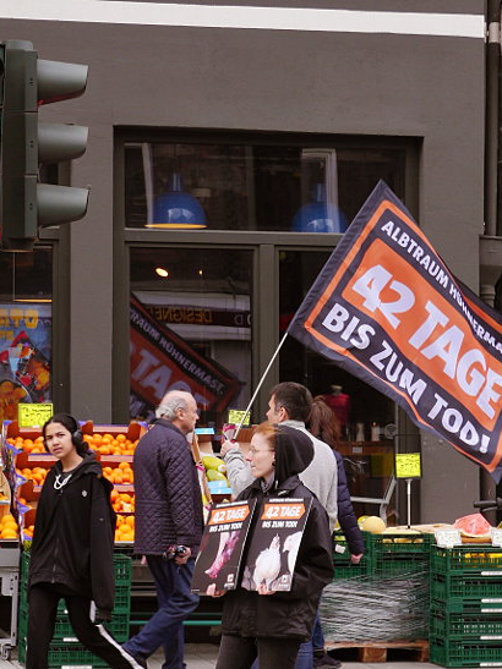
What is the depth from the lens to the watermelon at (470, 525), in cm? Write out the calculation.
Edges: (453, 526), (491, 526)
Physical span across the view ≈ 30.4 cm
Span in the image = 491 - 453 = 38 px
Focal length ≈ 1670 px
Distance = focal length · physical span / span in the image = 1670 · 30.4 / 38 = 1336.0 cm
